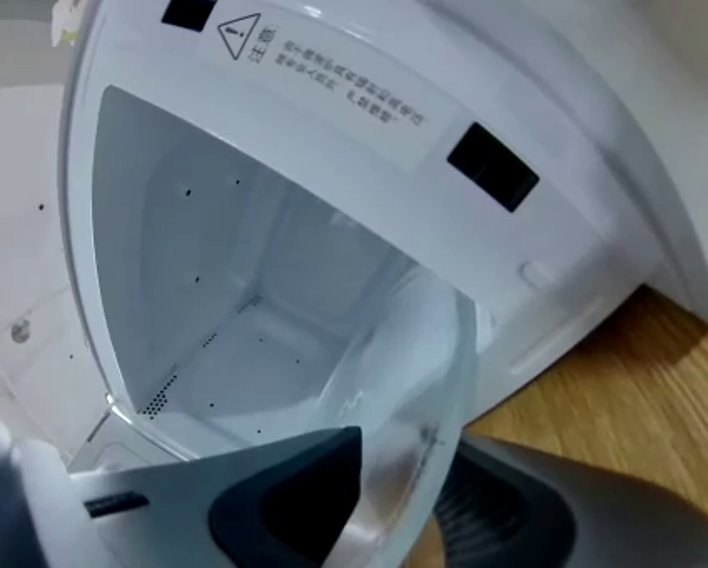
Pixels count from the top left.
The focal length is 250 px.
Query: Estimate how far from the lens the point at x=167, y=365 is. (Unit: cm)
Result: 23.7 cm
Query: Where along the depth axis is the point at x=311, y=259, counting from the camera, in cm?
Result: 36.1 cm
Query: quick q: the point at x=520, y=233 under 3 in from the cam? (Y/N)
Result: Y
